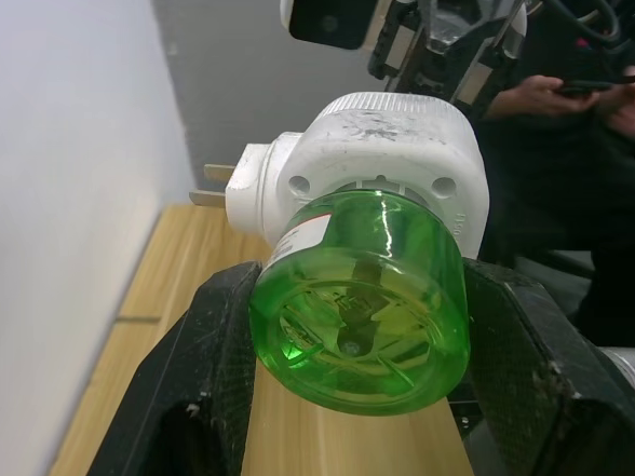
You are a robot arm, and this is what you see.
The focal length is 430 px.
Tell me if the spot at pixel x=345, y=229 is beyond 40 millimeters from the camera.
yes
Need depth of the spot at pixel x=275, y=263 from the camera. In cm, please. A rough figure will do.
The spot at pixel x=275, y=263 sits about 8 centimeters away.
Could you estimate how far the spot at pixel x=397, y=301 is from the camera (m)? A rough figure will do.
It's about 0.07 meters away.
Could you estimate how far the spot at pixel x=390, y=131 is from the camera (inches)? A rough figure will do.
Looks like 4 inches.
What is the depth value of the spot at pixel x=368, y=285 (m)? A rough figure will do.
0.07 meters from the camera.
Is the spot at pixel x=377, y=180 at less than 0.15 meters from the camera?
yes
